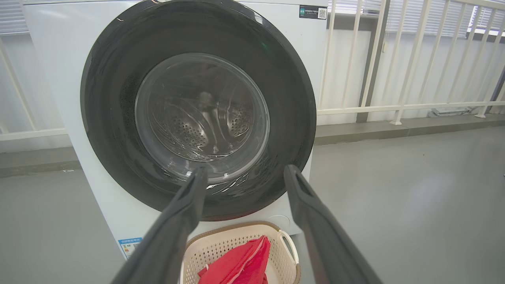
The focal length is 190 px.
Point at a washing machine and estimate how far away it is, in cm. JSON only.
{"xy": [183, 76], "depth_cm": 43.9}
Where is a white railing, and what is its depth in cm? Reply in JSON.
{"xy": [468, 99], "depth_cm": 185.9}
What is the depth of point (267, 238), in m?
0.613
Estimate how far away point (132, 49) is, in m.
0.363
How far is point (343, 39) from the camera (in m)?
1.451
